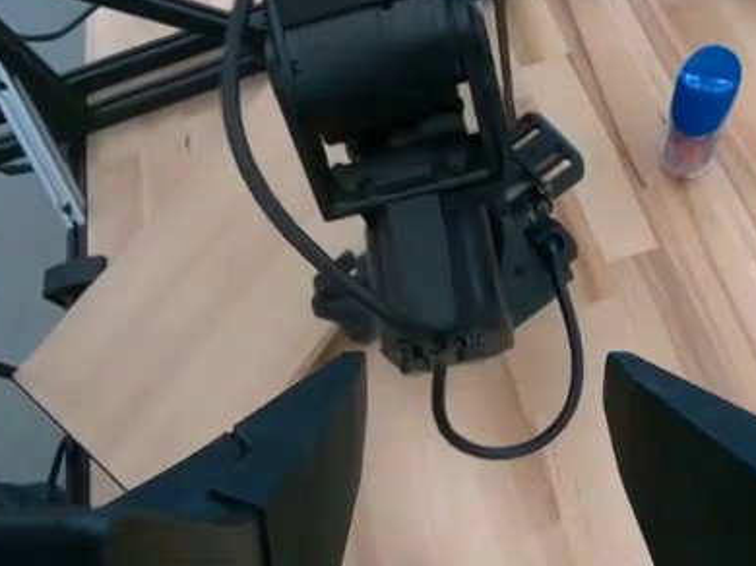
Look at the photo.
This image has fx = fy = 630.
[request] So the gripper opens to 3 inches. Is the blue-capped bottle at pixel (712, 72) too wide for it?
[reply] No
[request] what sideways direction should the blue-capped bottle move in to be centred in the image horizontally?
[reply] Left
